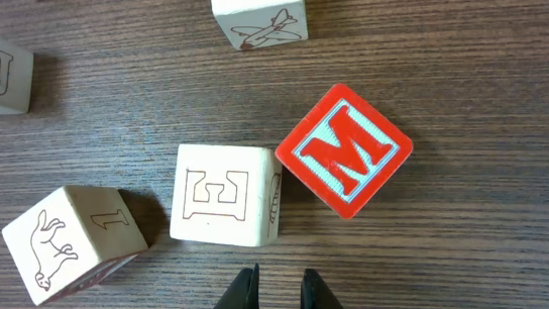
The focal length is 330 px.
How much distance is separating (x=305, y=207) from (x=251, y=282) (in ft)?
0.160

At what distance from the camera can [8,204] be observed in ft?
0.488

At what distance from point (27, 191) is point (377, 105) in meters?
0.157

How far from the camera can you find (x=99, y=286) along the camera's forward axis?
13.6 centimetres

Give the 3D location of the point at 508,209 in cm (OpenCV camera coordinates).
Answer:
(8.4, 2.0, 11.5)

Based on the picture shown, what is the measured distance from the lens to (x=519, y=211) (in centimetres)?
11.4

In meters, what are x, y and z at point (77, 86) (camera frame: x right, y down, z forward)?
(-0.090, -0.031, 0.151)

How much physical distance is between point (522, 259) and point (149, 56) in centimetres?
16.7

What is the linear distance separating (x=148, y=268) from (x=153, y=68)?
85 millimetres

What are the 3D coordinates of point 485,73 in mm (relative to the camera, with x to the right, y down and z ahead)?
(80, -31, 122)

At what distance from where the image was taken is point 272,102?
0.134 meters

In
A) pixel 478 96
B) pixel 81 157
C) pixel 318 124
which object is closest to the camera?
pixel 318 124

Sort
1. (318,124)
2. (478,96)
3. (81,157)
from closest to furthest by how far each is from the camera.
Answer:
1. (318,124)
2. (478,96)
3. (81,157)

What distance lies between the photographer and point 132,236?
12.9cm

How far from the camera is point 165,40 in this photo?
0.479 feet

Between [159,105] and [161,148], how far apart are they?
0.062 feet

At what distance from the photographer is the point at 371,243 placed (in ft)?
0.396

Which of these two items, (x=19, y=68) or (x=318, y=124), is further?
(x=19, y=68)

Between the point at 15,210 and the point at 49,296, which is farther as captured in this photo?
the point at 15,210

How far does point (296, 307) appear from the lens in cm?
12.2

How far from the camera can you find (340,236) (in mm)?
123

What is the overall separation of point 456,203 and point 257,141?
7.8cm
